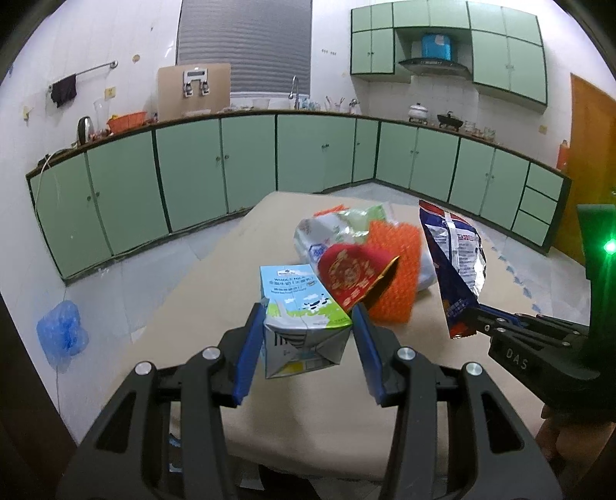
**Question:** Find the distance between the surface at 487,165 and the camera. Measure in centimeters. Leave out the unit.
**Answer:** 158.2

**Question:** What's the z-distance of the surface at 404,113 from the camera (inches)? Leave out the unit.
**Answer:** 95.6

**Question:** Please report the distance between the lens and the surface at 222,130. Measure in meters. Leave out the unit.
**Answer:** 1.294

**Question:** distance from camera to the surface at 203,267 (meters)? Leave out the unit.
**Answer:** 0.338

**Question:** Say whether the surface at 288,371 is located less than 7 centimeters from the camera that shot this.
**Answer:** No.

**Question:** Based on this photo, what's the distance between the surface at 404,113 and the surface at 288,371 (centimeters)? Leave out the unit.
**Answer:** 316.4

